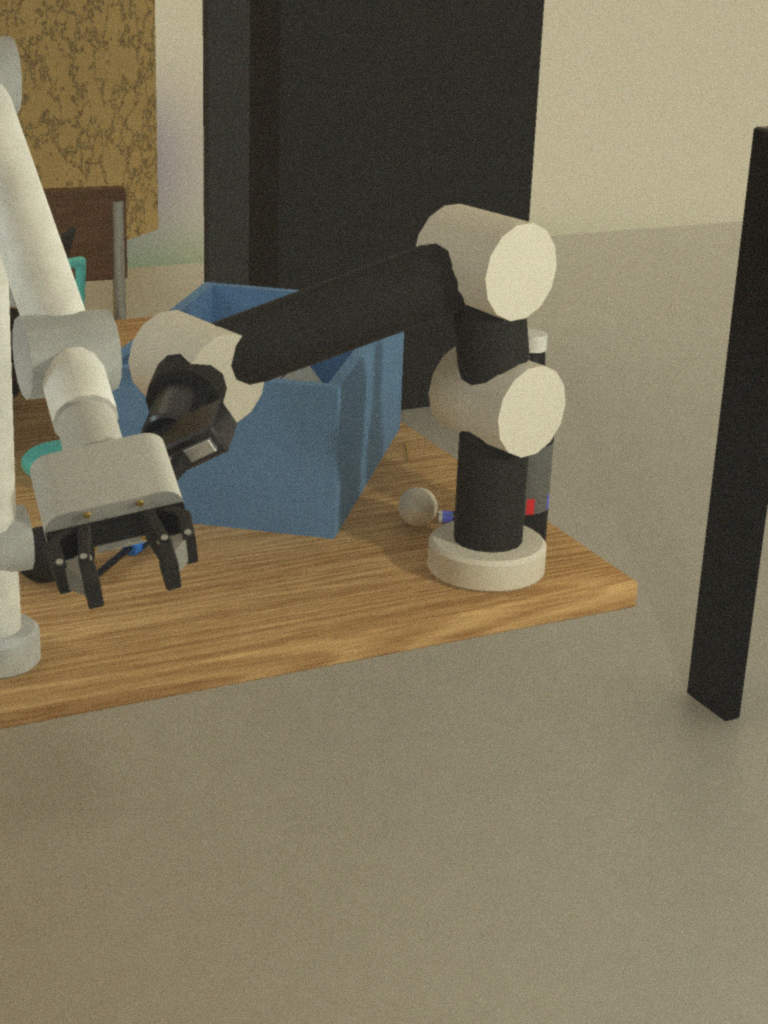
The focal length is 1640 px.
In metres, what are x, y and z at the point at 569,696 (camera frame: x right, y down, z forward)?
(0.372, 0.370, 3.294)

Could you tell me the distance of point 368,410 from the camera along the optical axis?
6.187 feet

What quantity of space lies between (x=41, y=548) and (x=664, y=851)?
153.6 cm

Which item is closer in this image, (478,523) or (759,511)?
(478,523)

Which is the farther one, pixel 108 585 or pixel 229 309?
pixel 229 309

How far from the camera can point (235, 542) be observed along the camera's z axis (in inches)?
68.92

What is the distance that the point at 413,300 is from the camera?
154.3 centimetres

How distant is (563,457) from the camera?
4594 mm

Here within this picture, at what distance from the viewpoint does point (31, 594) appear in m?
1.613

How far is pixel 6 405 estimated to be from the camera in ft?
4.486

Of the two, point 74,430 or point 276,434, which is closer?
point 74,430

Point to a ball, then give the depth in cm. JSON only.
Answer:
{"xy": [418, 506], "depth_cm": 178.5}

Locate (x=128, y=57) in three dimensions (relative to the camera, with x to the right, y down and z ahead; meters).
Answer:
(-1.030, -1.833, 6.626)

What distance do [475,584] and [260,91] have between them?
10.340 feet

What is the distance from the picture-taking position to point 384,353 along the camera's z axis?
194.8 centimetres

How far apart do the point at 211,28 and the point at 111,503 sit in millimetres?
3301

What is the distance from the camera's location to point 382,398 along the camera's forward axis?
1967 millimetres

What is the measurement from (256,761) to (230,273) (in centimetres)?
173.8
